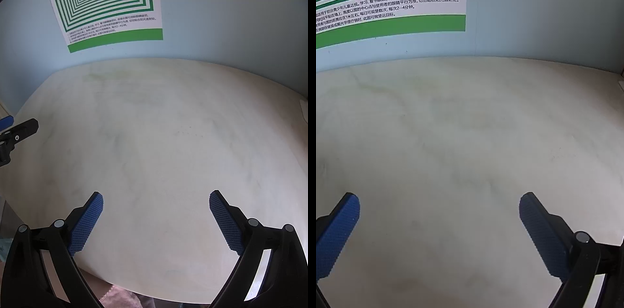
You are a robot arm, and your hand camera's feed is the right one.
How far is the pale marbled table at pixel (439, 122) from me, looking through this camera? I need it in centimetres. Around 36.1 cm.
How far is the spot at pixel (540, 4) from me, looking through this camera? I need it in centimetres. Around 42.6 cm.
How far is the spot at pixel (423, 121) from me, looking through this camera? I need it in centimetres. Around 35.9 cm.
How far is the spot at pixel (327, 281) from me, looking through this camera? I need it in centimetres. Around 17.5 cm.
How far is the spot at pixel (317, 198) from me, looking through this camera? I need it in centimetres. Around 24.3 cm.
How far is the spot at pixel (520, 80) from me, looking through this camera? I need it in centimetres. Around 47.1 cm.
